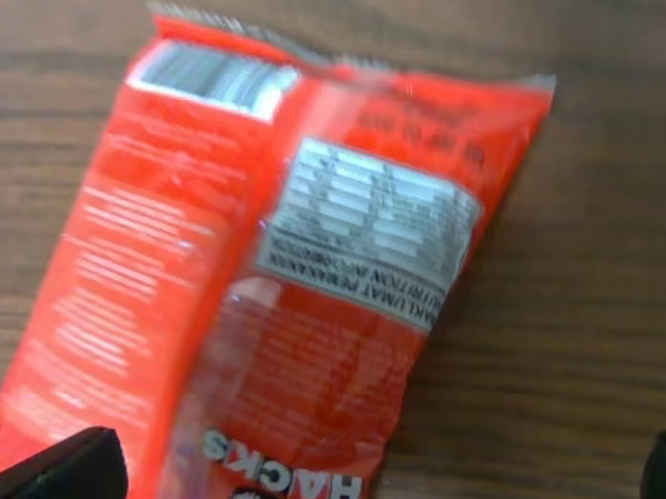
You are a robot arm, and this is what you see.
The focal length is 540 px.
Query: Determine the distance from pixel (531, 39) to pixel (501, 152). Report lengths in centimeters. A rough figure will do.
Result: Approximately 5cm.
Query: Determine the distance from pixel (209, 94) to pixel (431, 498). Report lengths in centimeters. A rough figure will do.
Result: Approximately 11cm.
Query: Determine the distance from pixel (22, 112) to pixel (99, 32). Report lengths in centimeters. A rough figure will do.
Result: Approximately 4cm.
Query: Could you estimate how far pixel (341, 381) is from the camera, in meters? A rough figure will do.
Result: Approximately 0.11m.
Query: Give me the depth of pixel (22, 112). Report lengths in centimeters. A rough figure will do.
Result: Approximately 19cm.
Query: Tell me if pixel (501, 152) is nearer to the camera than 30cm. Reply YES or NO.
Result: YES.
